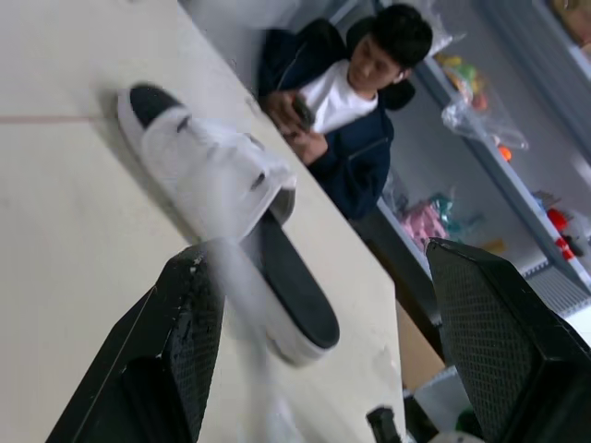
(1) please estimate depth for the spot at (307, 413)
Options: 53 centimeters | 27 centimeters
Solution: 27 centimeters
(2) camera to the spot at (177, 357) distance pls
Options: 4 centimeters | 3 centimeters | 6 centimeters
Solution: 6 centimeters
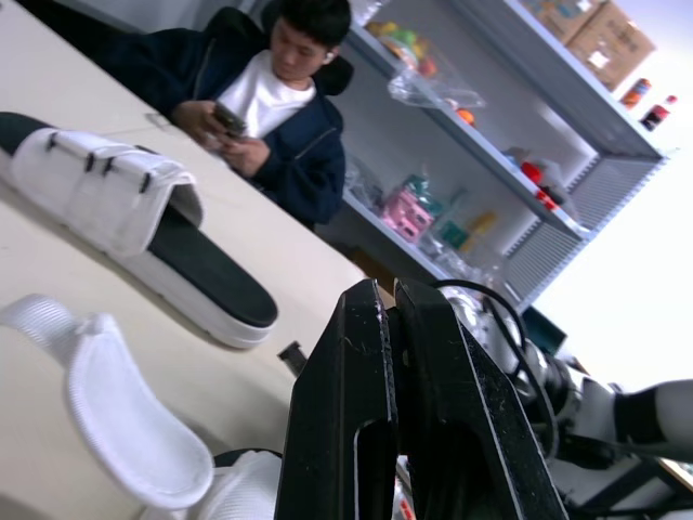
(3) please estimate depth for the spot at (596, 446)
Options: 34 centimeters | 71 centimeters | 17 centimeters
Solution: 34 centimeters
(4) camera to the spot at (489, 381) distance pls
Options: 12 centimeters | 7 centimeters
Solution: 7 centimeters
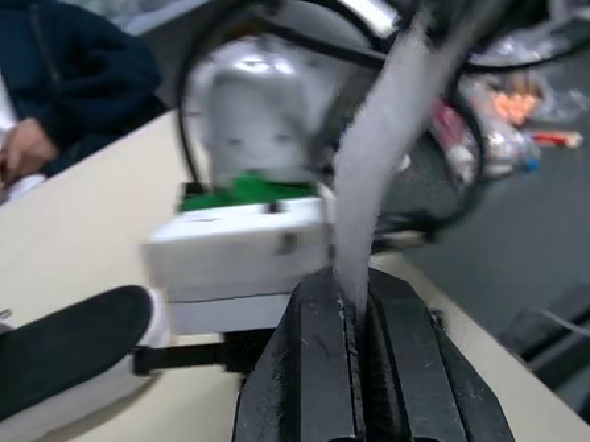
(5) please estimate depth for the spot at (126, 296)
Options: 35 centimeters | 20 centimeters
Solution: 35 centimeters
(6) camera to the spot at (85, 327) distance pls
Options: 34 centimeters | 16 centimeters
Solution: 34 centimeters
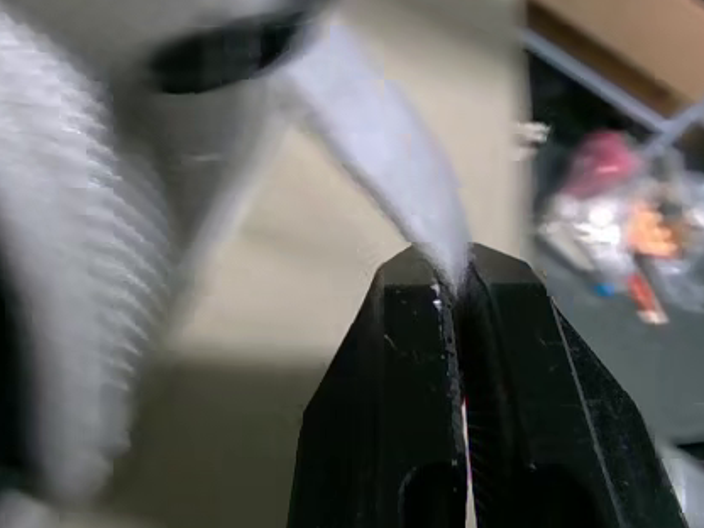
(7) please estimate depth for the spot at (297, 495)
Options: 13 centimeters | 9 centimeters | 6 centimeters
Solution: 6 centimeters
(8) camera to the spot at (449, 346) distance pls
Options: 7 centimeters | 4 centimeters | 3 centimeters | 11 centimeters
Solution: 7 centimeters
